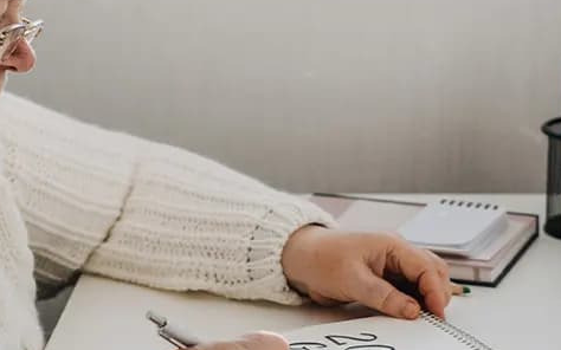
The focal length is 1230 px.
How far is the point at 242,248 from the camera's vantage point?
1305mm

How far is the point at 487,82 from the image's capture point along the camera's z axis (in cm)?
170

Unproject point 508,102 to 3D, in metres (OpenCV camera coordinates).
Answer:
(0.32, -0.10, 1.70)

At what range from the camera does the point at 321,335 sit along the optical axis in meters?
1.16

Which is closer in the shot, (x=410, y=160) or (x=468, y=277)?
(x=468, y=277)

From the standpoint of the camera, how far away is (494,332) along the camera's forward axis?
1.17m

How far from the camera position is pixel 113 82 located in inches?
68.3

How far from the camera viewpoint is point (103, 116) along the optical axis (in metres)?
1.75

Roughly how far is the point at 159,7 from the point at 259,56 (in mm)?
153

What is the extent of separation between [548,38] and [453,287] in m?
0.53

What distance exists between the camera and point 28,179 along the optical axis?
4.47 feet

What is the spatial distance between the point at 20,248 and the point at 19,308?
0.22ft

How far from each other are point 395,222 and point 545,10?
423 millimetres

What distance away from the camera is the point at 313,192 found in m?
1.78

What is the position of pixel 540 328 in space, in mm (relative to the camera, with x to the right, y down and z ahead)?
(250, 148, 1178)

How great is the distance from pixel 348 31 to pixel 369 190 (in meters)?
0.23

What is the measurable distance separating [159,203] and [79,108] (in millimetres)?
404

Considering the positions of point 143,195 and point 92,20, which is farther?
point 92,20

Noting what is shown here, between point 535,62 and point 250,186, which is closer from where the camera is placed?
point 250,186

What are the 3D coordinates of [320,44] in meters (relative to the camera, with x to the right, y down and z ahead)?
(0.06, -0.18, 1.71)

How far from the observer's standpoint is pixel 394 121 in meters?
1.72
